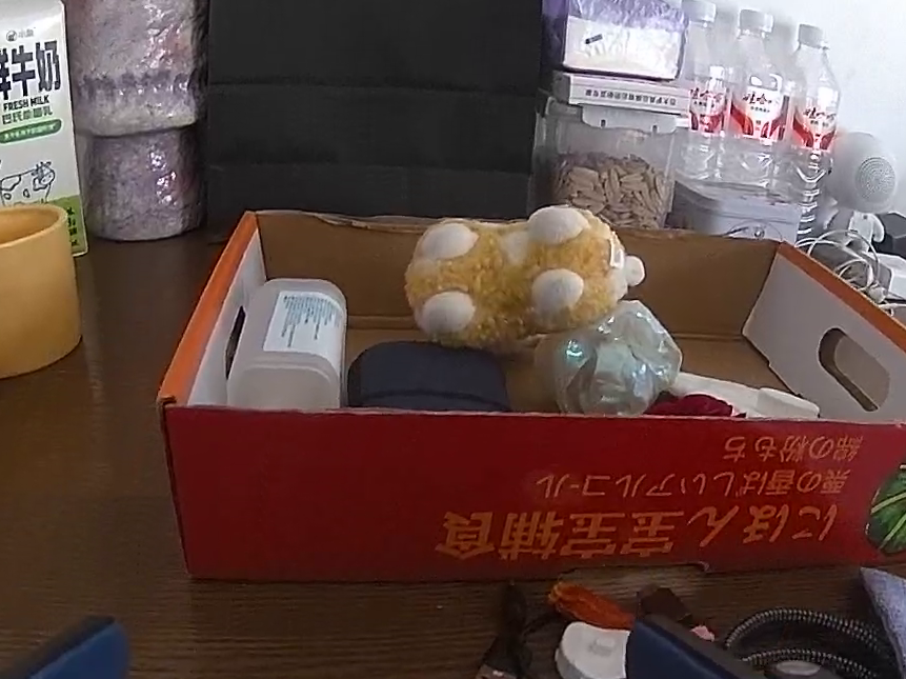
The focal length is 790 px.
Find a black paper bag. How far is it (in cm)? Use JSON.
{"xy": [373, 42], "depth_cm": 54.1}
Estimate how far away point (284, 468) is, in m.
0.241
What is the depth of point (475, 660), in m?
0.241
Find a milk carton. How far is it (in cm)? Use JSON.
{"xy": [16, 75], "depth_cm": 48.7}
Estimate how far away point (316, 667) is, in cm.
23.7
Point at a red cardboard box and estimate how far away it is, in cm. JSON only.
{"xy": [279, 493], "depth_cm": 24.6}
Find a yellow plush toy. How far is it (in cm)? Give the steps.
Position in the image: (484, 284)
Edge pixels: (517, 222), (532, 336)
Size in pixels = sqrt((532 - 517)^2 + (336 - 222)^2) = 115 px
Actual size ≈ 5.2 cm
Depth = focal length * actual size / size in pixels = 790 * 5.2 / 115 = 35.7 cm
